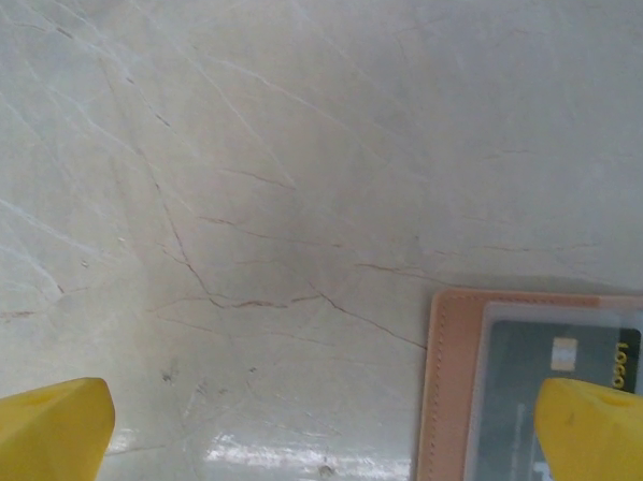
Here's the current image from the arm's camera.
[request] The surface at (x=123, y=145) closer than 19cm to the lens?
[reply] Yes.
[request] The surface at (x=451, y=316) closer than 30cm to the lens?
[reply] Yes.
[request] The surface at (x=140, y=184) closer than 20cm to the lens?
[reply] Yes.
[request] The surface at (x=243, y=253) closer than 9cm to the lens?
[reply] No.
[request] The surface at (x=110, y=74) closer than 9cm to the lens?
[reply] No.
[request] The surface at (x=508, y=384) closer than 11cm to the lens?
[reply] No.
